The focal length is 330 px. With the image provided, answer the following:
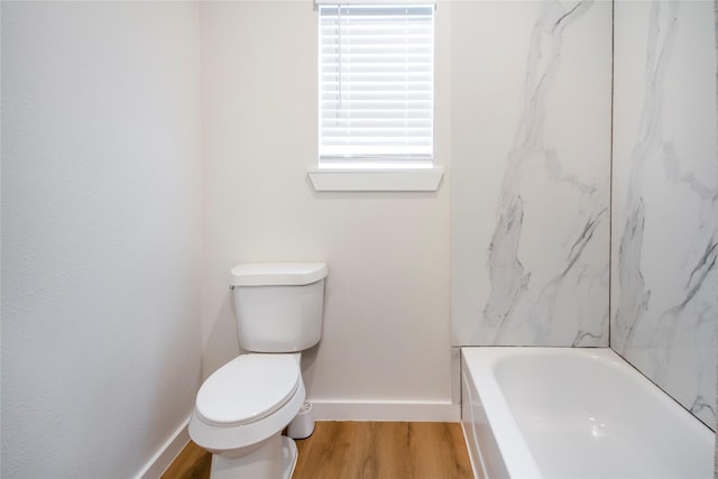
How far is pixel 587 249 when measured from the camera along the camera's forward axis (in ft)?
4.81

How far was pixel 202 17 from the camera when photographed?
1.54m

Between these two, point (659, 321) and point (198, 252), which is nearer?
point (659, 321)

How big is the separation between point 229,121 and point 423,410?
166 cm

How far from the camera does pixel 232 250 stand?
1.60 metres

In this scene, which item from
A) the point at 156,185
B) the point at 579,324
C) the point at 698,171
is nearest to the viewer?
the point at 698,171

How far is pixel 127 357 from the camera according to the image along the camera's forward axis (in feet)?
3.66

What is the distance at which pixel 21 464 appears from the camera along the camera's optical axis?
790mm

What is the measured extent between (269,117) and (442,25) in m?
0.90

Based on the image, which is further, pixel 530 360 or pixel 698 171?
pixel 530 360

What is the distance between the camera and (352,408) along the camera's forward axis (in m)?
1.62

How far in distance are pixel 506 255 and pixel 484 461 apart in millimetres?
821

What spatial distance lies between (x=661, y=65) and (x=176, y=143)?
6.02 feet

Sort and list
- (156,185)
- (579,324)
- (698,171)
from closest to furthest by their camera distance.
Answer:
(698,171) < (156,185) < (579,324)

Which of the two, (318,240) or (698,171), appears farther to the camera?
(318,240)

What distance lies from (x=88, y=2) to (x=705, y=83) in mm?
1809

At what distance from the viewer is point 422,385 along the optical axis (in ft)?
5.29

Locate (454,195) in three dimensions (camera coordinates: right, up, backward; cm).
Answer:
(44, 20, -152)

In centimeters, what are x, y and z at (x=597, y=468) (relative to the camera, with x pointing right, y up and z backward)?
(84, -81, -117)

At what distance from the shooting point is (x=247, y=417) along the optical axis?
3.20 ft

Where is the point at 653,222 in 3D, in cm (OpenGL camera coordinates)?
(105, 6, -118)

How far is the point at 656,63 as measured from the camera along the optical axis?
45.8 inches

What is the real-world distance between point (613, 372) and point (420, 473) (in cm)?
87
